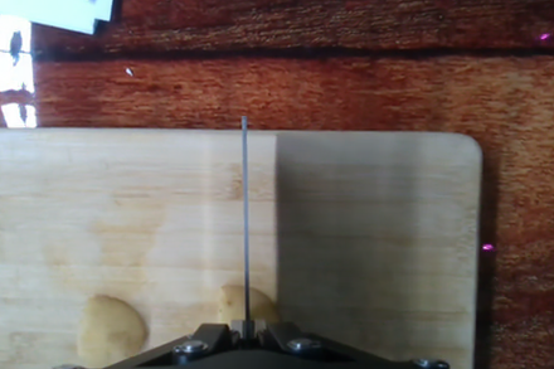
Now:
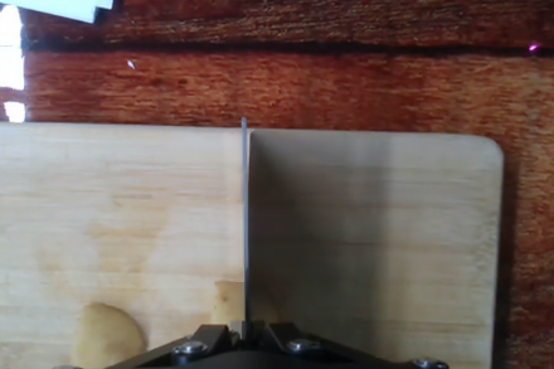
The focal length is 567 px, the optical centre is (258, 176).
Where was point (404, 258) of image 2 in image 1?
[388, 251]
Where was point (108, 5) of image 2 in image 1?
[107, 17]
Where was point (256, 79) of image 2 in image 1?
[246, 83]
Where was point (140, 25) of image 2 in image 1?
[137, 35]
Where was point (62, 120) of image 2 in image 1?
[66, 124]
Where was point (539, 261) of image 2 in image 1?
[520, 252]
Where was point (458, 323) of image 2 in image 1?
[441, 311]
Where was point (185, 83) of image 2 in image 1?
[180, 88]
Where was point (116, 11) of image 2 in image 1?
[114, 23]
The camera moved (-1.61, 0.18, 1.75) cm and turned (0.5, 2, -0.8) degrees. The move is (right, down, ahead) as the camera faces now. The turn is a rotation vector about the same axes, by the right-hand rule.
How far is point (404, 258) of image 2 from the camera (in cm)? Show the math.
Match in image 1: (388, 251)
Lens distortion: small
Corrected for the turn = (388, 251) rotated by (-0.5, -2, 0.8) degrees = (366, 257)
Shift in x = 366 - 404 = -38 px
Pixels from centre = 366 - 258 = 108 px
Depth = (focal length * move right - pixels from centre * move ahead) / shift = (567 * (-1.61) - 108 * 1.75) / (-38) = (-912.87 - 189) / (-38) = -1101.87 / (-38) = 29.0 cm
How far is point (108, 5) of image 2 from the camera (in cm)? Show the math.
Match in image 1: (107, 17)
Lens distortion: small
Corrected for the turn = (107, 17) rotated by (-0.5, -2, 0.8) degrees = (88, 19)
Shift in x = 88 - 108 = -20 px
Pixels from centre = 88 - 258 = -170 px
Depth = (focal length * move right - pixels from centre * move ahead) / shift = (567 * (-1.61) - (-170) * 1.75) / (-20) = (-912.87 - (-297.5)) / (-20) = -615.37 / (-20) = 30.8 cm
